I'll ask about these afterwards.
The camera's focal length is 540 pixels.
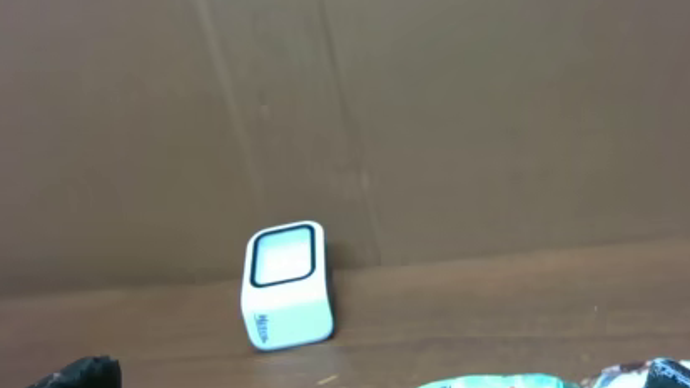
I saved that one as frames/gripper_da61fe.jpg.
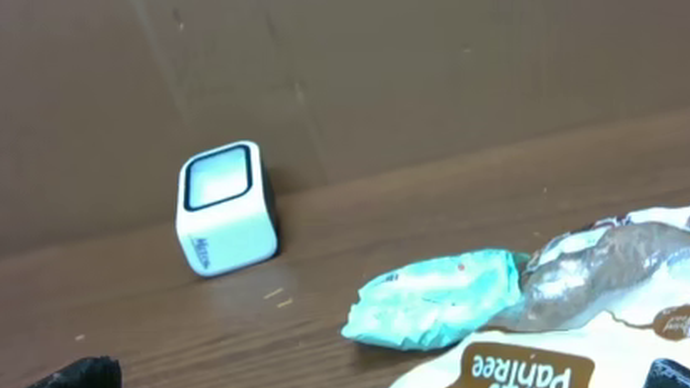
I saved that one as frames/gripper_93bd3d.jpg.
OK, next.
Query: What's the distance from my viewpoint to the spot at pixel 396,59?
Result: Close to 58.6 centimeters.
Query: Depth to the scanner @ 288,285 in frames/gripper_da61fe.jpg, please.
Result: Close to 56.7 centimeters.
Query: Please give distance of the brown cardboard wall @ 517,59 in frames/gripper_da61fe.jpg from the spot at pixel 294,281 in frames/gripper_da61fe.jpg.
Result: Around 32.8 centimeters.
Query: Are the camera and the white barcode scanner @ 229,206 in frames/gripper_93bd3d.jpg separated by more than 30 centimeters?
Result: yes
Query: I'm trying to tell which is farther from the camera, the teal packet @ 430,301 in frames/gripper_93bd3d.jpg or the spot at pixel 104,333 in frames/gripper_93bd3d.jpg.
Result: The spot at pixel 104,333 in frames/gripper_93bd3d.jpg is further.
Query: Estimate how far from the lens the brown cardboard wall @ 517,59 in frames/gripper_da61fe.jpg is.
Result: About 55.8 centimeters.
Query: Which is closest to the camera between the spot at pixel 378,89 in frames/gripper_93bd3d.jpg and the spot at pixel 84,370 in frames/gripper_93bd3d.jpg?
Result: The spot at pixel 84,370 in frames/gripper_93bd3d.jpg is in front.
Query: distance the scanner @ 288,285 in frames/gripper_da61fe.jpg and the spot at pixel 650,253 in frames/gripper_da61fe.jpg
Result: I get 39.3 centimeters.
